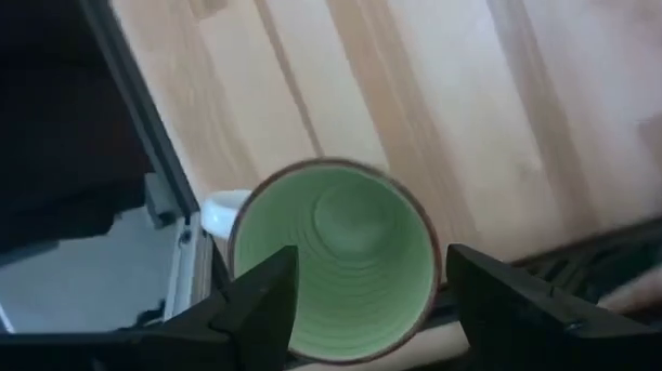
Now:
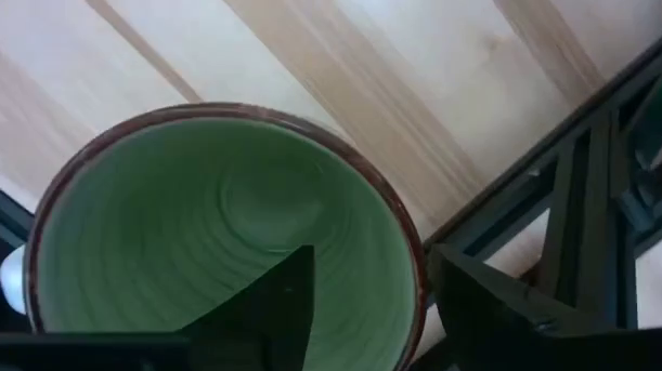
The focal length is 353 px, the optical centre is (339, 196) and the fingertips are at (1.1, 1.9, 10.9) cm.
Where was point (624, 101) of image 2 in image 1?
[603, 249]
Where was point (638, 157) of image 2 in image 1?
[589, 289]
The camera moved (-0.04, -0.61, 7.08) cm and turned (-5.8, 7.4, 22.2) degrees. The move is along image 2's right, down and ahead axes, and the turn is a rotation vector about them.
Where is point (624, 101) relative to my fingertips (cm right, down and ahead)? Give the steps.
In image 1: (603, 249)
Lens distortion: small
Corrected for the turn = (603, 249) rotated by (5.8, -7.4, -22.2) degrees = (533, 124)
Disparity in x = 533 - 624 = -91 px
Pixels from centre = 533 - 339 = 194 px
Depth = (focal length * move right - pixels from centre * move ahead) / disparity = (353 * (-0.04) - 194 * 7.08) / (-91) = (-14.12 - 1373.52) / (-91) = -1387.64 / (-91) = 15.2 cm
Right of the camera: about 12.5 cm
Down from the camera: about -4.2 cm
From the fingertips = (right, down, depth) - fingertips = (12.5, -4.2, 15.2) - (1.1, 1.9, 10.9) = (11.4, -6.1, 4.3) cm
If I closed now, would that point be between the fingertips? no
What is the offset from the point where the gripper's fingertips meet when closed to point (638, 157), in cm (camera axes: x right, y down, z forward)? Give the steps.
In image 1: (589, 289)
Lens distortion: small
Corrected for the turn = (589, 289) rotated by (5.8, -7.4, -22.2) degrees = (533, 163)
Disparity in x = 533 - 638 = -105 px
Pixels from centre = 533 - 339 = 194 px
Depth = (focal length * move right - pixels from centre * move ahead) / disparity = (353 * (-0.04) - 194 * 7.08) / (-105) = (-14.12 - 1373.52) / (-105) = -1387.64 / (-105) = 13.2 cm
Right of the camera: about 11.4 cm
Down from the camera: about -1.5 cm
From the fingertips = (right, down, depth) - fingertips = (11.4, -1.5, 13.2) - (1.1, 1.9, 10.9) = (10.3, -3.4, 2.3) cm
If I closed now, would that point be between the fingertips? no
